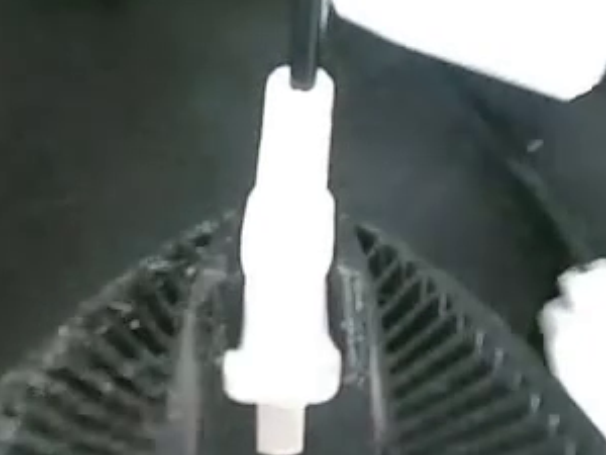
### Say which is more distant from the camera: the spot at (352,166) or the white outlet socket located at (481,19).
The spot at (352,166).

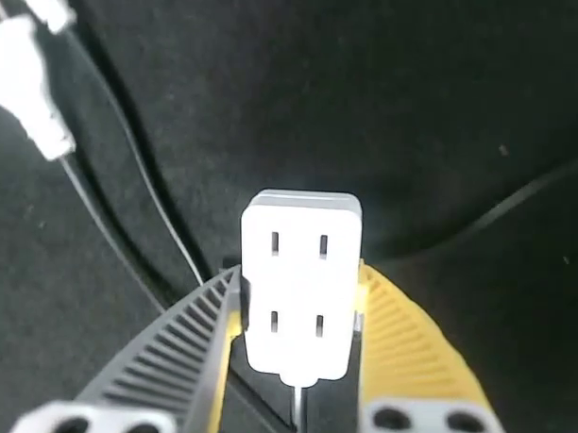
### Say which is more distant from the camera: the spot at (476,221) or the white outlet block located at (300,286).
The spot at (476,221).

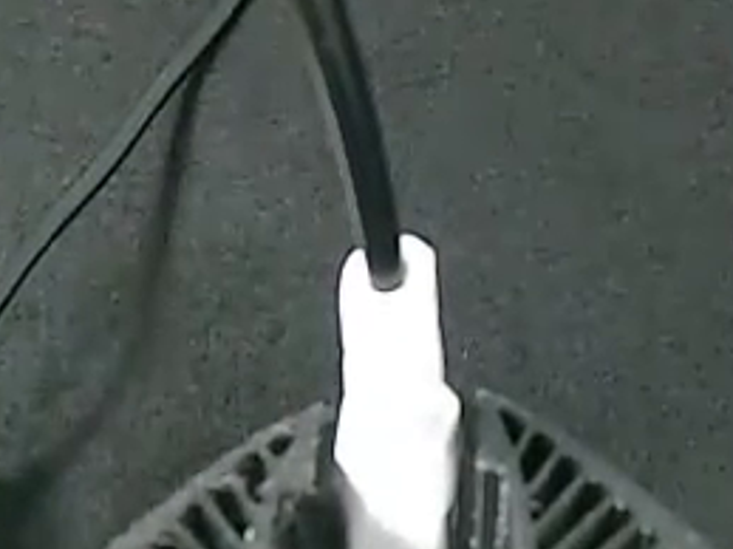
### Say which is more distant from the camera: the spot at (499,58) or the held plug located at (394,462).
The spot at (499,58).

